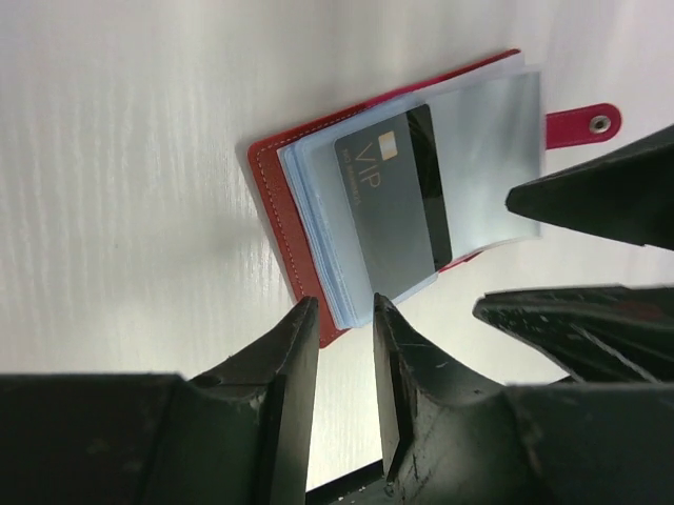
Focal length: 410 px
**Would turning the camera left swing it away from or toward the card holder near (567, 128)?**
Away from.

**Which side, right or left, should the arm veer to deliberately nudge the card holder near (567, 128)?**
Right.

